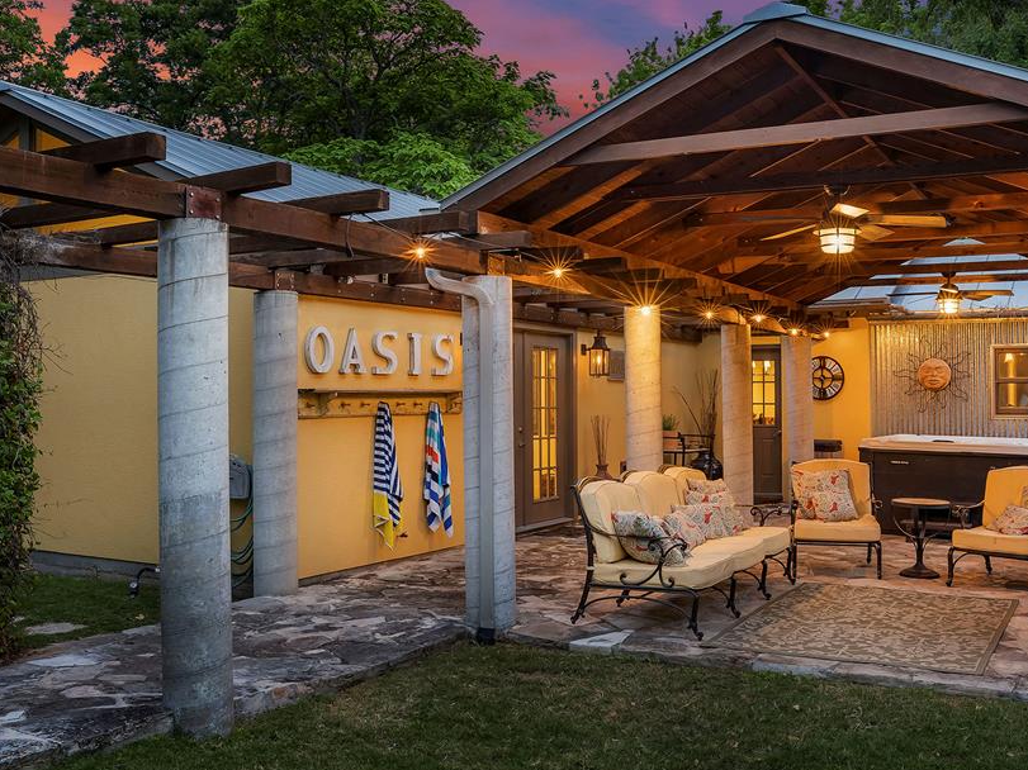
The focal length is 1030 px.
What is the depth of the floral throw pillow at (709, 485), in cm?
843.0
